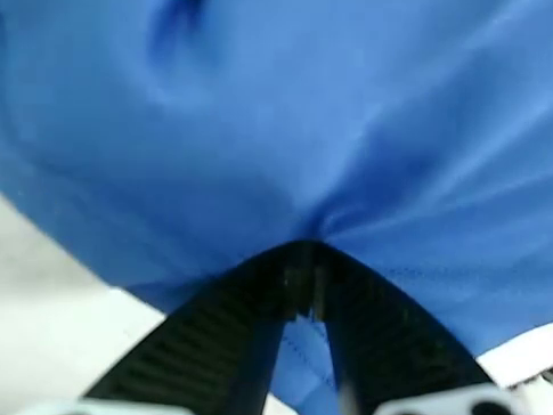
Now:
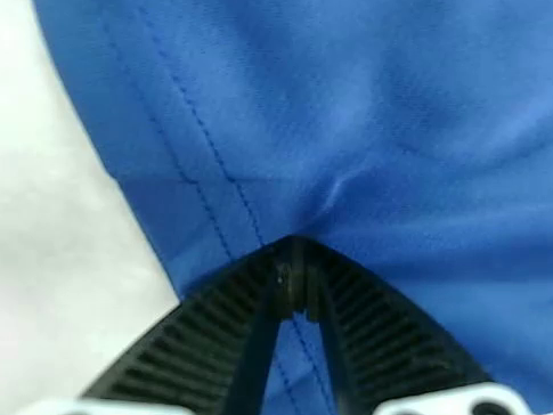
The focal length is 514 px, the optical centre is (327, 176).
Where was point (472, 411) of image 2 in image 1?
on the gripper
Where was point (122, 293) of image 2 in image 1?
out of view
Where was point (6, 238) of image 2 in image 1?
out of view
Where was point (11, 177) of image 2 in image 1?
out of view
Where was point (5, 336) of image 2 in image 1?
out of view
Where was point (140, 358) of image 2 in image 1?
on the gripper
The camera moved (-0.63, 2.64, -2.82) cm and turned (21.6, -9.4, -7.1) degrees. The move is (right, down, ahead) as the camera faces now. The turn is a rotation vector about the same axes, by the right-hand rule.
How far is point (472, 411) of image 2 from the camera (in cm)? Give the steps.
Same point in image 1: it moves with the camera, so can't triangulate
Depth by eye ≈ 7.4 cm
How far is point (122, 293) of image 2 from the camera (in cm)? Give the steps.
Same point in image 1: out of view, so can't triangulate
Depth by eye ≈ 12.4 cm
